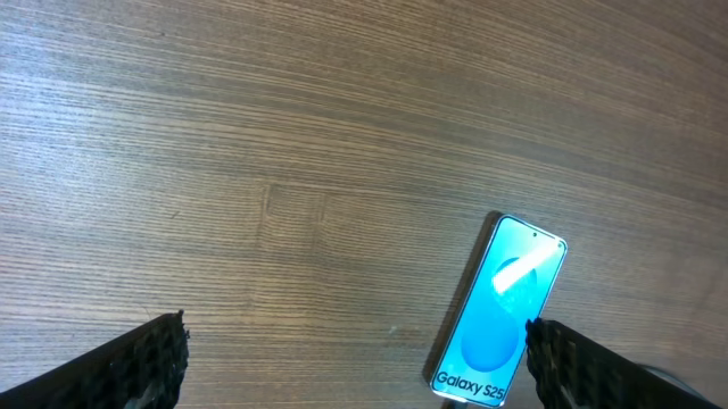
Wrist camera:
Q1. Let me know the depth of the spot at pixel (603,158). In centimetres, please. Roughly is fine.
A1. Approx. 31 centimetres

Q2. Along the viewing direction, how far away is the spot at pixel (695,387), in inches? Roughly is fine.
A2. Approx. 15 inches

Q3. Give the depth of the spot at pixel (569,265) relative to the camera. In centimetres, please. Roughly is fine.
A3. Approx. 31 centimetres

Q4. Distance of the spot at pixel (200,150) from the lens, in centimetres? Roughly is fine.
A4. Approx. 23 centimetres

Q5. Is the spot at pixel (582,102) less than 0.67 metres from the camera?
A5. Yes

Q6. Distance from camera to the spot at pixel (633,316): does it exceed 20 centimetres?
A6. Yes

